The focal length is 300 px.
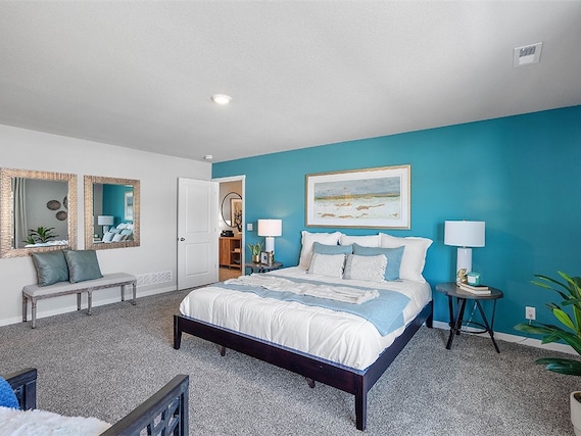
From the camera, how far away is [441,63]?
2112 mm

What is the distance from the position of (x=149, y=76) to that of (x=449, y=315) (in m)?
3.78

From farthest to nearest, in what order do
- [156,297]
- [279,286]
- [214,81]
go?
1. [156,297]
2. [279,286]
3. [214,81]

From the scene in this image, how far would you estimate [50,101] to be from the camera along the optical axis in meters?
2.86

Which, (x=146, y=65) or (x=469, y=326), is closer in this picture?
(x=146, y=65)

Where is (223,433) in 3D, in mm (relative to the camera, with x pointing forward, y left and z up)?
(1808, 408, -1304)

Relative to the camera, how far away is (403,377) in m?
2.43

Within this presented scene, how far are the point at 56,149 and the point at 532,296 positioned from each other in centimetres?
602

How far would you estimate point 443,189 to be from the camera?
141 inches

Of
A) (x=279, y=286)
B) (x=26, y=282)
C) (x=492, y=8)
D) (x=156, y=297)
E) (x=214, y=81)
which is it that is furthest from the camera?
(x=156, y=297)

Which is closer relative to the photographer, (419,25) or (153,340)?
(419,25)

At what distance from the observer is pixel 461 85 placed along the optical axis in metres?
2.46

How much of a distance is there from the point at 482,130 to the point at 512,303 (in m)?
1.93

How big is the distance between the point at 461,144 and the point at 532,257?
1429 millimetres

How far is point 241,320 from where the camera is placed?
2.50 metres

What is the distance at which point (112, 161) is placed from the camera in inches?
182

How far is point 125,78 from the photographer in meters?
2.38

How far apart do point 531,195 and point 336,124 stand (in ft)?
7.20

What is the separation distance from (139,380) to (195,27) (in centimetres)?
258

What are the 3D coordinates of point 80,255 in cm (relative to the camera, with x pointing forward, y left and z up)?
(410, 287, -52)

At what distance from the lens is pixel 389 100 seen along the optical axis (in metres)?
2.80

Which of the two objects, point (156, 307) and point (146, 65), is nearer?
point (146, 65)

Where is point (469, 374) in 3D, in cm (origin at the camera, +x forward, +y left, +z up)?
(247, -149, -130)
